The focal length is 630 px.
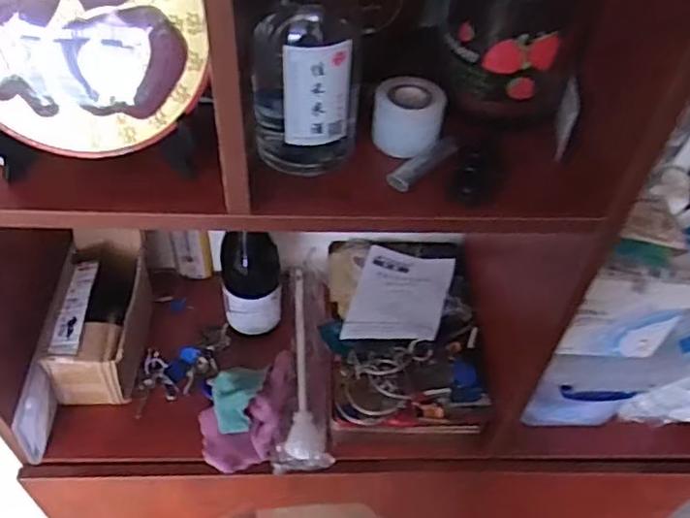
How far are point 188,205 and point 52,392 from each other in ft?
1.425

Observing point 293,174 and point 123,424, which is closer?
point 293,174

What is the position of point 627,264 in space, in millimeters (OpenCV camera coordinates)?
(287, 5, 640)

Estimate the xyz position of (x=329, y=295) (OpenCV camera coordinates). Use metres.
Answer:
(-0.022, 0.052, 0.901)

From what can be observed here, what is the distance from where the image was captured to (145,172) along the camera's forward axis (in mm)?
502

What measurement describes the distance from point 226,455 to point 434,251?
41.7cm

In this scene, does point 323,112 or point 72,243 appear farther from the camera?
point 72,243

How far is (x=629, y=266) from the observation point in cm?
64.0

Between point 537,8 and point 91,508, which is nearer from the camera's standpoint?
point 537,8

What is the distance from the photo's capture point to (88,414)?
81.7 cm

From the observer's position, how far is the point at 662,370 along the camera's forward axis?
773mm

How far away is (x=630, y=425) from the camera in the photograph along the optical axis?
877 mm

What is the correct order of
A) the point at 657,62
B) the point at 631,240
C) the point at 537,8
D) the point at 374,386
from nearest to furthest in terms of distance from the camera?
the point at 657,62
the point at 537,8
the point at 631,240
the point at 374,386

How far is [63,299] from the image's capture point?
2.644 ft

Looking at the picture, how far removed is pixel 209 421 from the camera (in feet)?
2.655

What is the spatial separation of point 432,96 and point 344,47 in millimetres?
112

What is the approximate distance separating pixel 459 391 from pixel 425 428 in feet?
0.206

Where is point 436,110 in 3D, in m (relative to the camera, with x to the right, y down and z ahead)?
(0.076, -0.124, 0.523)

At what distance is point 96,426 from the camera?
0.817 m

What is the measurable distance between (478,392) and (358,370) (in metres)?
0.153

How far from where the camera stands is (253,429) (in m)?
0.803

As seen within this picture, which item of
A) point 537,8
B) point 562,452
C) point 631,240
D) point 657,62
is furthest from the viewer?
point 562,452

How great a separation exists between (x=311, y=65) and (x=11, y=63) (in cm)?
20.6
